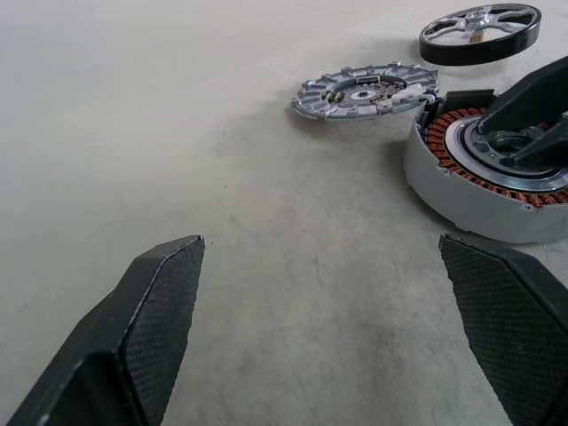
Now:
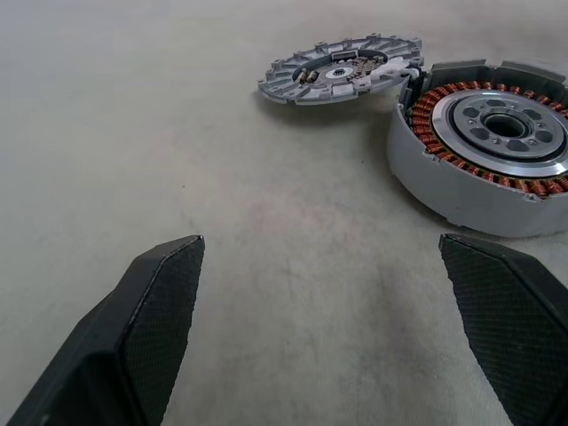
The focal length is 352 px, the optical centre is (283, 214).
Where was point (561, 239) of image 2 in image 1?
[556, 247]
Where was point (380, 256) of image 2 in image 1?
[396, 254]
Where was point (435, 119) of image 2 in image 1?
[448, 138]
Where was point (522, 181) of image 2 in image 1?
[521, 194]
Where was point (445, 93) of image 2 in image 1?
[457, 117]
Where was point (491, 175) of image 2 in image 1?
[495, 187]
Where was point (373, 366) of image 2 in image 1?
[388, 342]
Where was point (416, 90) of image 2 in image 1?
[432, 113]
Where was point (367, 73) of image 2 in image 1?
[389, 96]
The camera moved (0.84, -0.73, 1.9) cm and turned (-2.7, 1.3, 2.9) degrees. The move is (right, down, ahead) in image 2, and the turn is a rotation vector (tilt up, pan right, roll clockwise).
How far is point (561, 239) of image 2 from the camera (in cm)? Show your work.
In image 1: (556, 247)
Lens distortion: small
Without the rotation = (556, 247) rotated by (2.7, -1.3, -2.9) degrees = (544, 217)
Shift in y = 217 − 239 = -22 px
Pixels from centre = 217 − 214 = 3 px
Depth = (focal length × move down − pixels from centre × move ahead) / shift = (352 × (-0.73) − 3 × 1.9) / (-22) = (-256.96 − 5.7) / (-22) = -262.66 / (-22) = 11.9 cm
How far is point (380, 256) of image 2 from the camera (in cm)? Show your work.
In image 1: (396, 254)
Lens distortion: small
Without the rotation = (396, 254) rotated by (2.7, -1.3, -2.9) degrees = (388, 232)
Shift in y = 232 − 256 = -24 px
Pixels from centre = 232 − 214 = 18 px
Depth = (focal length × move down − pixels from centre × move ahead) / shift = (352 × (-0.73) − 18 × 1.9) / (-24) = (-256.96 − 34.2) / (-24) = -291.16 / (-24) = 12.1 cm
